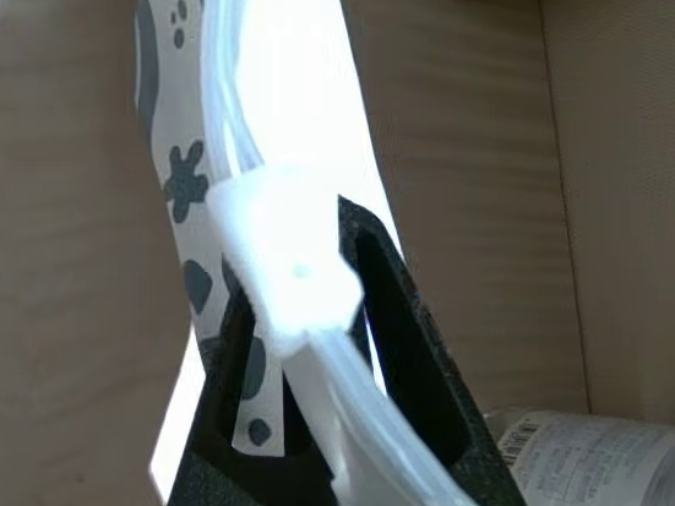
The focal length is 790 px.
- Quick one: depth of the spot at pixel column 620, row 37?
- It's about 305 mm away.
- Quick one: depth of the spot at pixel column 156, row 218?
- It's about 225 mm away.
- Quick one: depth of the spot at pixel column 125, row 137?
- It's about 222 mm away.
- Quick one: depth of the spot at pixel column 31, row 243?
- It's about 202 mm away.
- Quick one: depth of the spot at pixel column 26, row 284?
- It's about 200 mm away.
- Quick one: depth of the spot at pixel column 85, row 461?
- It's about 202 mm away.
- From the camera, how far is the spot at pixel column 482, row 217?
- 302 mm or so.
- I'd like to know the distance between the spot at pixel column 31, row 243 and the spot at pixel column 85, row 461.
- My estimate is 59 mm.
